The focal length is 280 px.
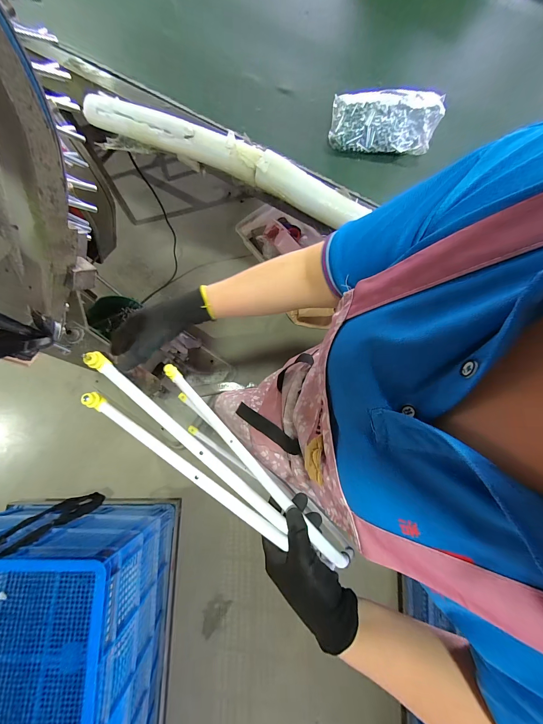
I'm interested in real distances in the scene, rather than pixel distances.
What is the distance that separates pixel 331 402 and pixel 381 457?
60 millimetres

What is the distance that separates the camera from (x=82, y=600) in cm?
119.2

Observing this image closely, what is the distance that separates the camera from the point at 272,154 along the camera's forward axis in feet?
2.302

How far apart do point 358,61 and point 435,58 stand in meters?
0.291

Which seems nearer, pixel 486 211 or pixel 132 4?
pixel 486 211

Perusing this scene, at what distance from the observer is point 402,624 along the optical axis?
1.008 ft

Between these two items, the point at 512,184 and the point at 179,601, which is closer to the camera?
the point at 512,184

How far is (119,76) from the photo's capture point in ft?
2.492

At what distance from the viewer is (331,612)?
12.16 inches

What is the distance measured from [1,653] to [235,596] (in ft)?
2.891

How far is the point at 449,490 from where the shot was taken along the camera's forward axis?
17.6 centimetres

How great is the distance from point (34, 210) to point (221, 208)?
1882 mm

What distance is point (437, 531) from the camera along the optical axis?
0.181 m

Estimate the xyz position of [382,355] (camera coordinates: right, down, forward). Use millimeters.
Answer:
(85, -5, 214)

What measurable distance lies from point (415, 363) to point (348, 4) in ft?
4.489

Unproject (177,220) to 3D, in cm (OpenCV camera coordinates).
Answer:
(-59.9, -89.9, 177.7)

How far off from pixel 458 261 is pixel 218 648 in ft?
5.431

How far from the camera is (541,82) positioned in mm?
1005

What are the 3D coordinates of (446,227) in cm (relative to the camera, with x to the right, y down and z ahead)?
(12.8, -9.9, 20.5)

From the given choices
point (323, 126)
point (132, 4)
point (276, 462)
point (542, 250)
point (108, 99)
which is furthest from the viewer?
point (132, 4)

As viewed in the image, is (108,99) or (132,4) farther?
(132,4)

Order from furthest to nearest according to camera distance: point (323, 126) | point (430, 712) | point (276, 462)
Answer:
1. point (323, 126)
2. point (276, 462)
3. point (430, 712)

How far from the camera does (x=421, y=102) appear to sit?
706 mm
